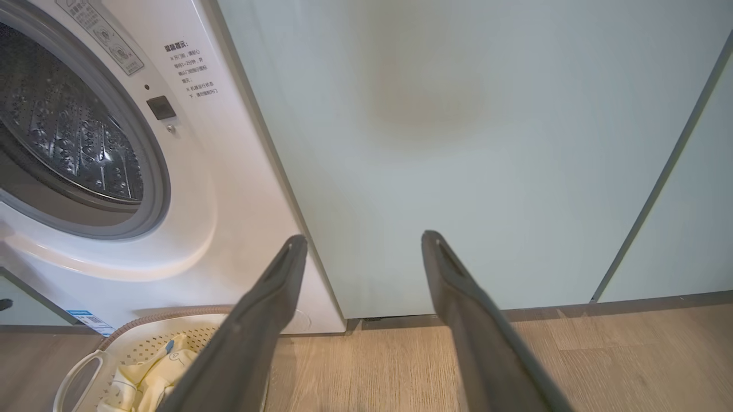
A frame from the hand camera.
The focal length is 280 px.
point <605, 269> z-depth	38.3 cm
distance camera to point <180, 191>	34.6 cm
more distant: point <649, 336> or point <247, 368>	Point <649, 336>
depth of point <119, 196>	38.4 cm
point <237, 277> distance from lens	42.7 cm
